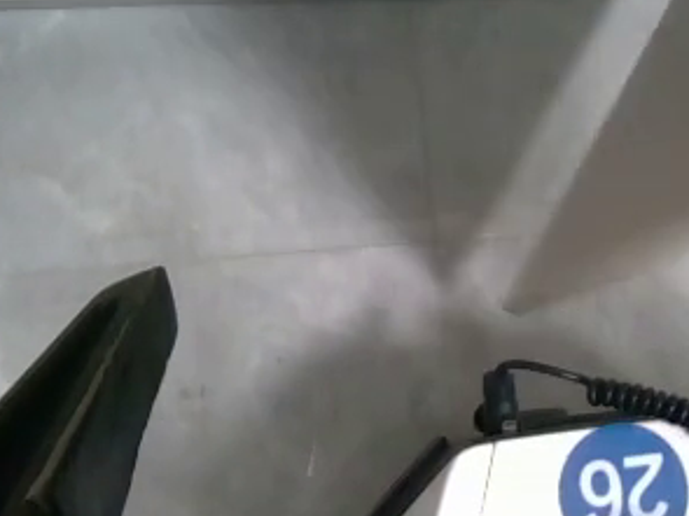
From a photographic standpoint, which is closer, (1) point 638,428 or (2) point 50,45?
(1) point 638,428

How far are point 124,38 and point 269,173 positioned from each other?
18.0cm

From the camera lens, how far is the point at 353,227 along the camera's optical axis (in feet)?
2.463

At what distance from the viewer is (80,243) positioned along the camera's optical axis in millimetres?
733

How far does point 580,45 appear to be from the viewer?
770mm

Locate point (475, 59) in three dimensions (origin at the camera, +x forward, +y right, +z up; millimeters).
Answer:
(758, 130, 193)

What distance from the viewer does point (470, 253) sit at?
0.762 m

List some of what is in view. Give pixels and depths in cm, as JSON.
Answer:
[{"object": "floor", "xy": [244, 201], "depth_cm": 74.3}]

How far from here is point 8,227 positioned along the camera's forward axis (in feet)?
2.394

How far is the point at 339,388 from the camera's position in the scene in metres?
0.741

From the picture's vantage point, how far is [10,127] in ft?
2.375

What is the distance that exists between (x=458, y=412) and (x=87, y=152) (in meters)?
0.431

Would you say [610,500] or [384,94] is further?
[384,94]

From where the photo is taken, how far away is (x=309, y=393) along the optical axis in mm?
738

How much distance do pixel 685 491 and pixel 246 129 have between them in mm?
493

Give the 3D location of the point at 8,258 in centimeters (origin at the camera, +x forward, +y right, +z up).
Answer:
(72.8, -30.8, -0.2)

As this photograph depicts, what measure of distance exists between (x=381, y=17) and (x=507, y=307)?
309mm
